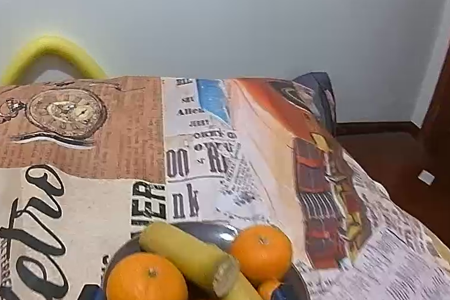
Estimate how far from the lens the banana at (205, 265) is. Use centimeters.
28.8
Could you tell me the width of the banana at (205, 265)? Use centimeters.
3.1
